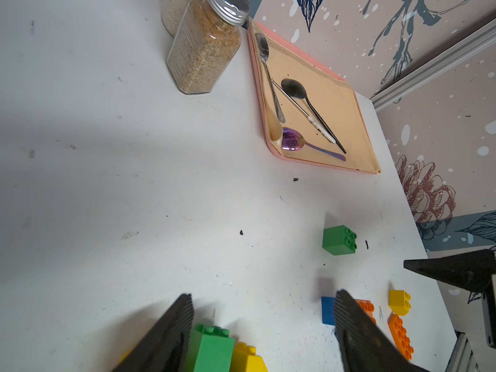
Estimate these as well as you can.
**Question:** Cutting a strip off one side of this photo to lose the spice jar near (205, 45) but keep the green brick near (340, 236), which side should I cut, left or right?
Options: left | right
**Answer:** left

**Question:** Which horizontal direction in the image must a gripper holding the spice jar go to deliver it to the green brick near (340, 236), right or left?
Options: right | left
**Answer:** right

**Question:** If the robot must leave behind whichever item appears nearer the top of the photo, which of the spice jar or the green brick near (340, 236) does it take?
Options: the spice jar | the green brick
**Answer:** the green brick

